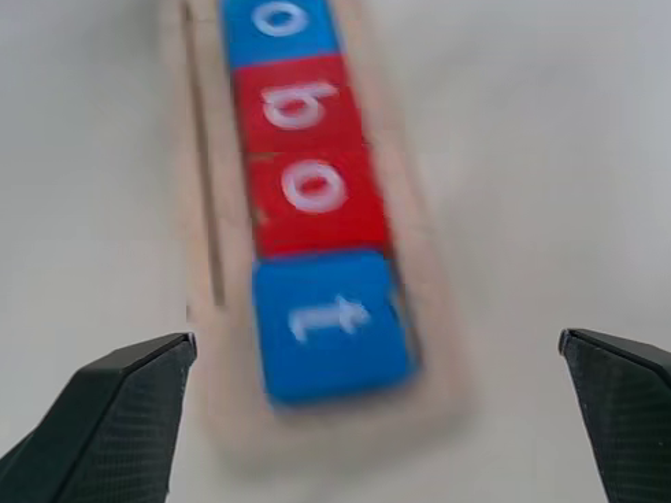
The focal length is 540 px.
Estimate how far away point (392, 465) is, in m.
0.12
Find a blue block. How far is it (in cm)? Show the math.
Pixel: (332, 336)
Endpoints: (259, 335), (398, 316)
Apparent size = sqrt((398 - 259)**2 + (335 - 316)**2) = 140 px
True size ~ 3.0 cm
Distance from the camera = focal length * true size / apparent size = 540 * 3.0 / 140 = 11.6 cm
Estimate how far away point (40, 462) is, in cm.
6.0
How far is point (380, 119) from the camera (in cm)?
14.7
